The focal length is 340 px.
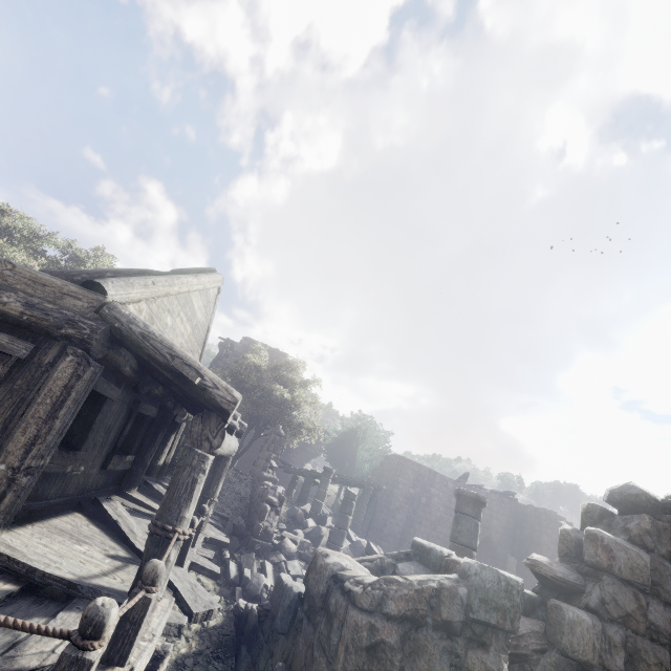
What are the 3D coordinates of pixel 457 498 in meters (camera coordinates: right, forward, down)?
(2.43, 6.68, 3.24)

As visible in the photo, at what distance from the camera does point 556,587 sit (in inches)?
142

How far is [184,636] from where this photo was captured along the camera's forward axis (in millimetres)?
6137

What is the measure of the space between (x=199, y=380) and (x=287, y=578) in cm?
348

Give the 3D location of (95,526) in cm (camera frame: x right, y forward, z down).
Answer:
(-403, 564, 322)

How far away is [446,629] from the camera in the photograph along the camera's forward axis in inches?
103

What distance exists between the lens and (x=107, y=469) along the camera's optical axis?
22.0 feet

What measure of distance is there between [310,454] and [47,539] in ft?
82.7

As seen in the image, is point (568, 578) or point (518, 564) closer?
point (568, 578)

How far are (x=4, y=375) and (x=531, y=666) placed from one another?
6.57 meters

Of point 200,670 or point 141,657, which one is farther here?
point 200,670

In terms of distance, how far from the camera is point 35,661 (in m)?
2.64

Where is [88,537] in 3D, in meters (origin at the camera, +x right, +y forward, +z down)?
(-3.77, 5.13, 3.09)

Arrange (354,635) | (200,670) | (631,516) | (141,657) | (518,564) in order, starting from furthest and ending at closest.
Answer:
(518,564) > (200,670) > (631,516) > (141,657) > (354,635)

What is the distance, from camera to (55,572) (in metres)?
3.73

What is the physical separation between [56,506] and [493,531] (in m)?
27.0

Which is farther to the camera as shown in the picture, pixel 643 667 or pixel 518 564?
pixel 518 564

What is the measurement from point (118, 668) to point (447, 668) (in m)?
2.62

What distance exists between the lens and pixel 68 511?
5.75 m

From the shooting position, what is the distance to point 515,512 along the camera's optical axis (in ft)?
82.3

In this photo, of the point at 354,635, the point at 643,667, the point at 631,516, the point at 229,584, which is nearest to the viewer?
the point at 354,635

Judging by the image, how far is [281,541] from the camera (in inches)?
435

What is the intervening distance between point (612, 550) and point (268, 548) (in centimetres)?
905
